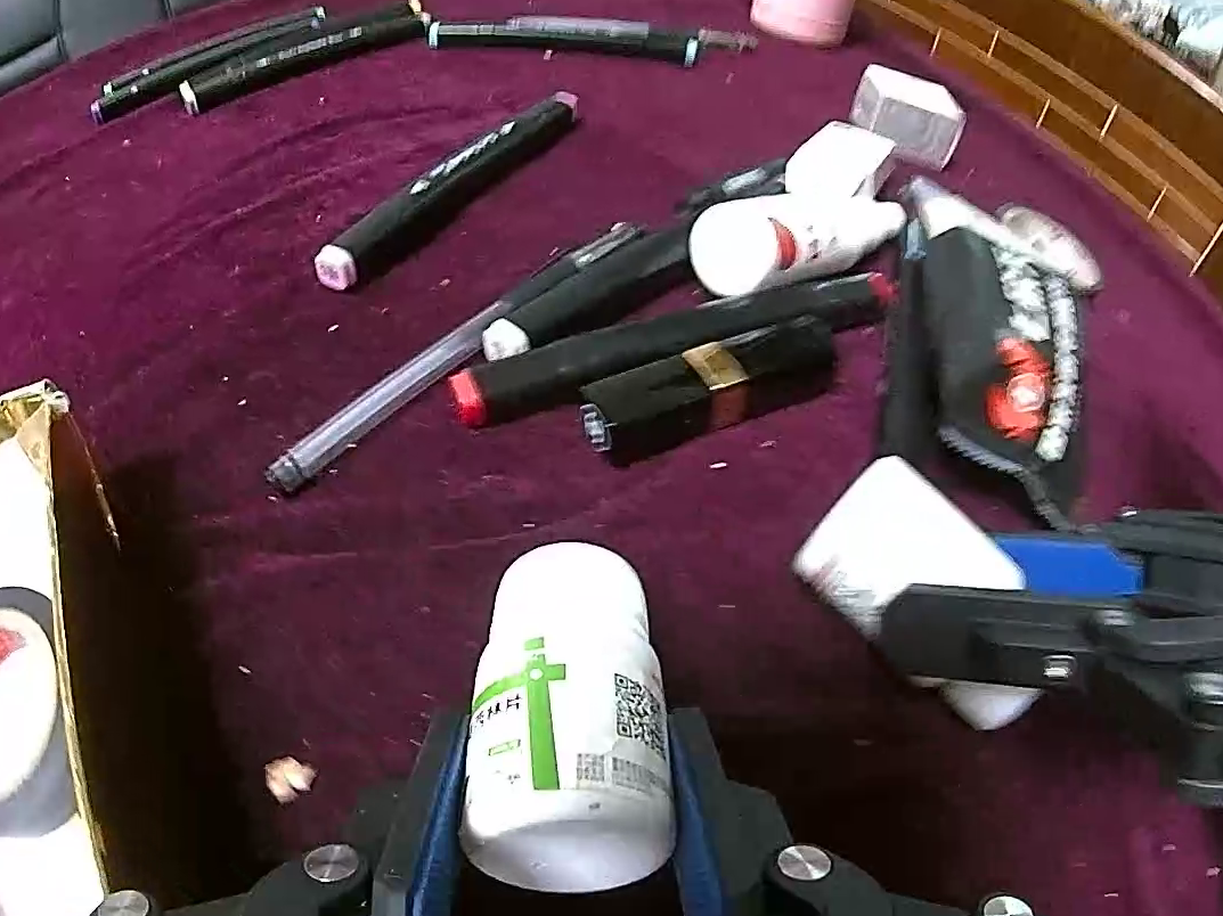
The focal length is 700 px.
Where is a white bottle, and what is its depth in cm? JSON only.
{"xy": [567, 806], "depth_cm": 9.2}
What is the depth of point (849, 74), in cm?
32.4
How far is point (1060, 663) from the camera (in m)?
0.101
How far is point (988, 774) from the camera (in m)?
0.136
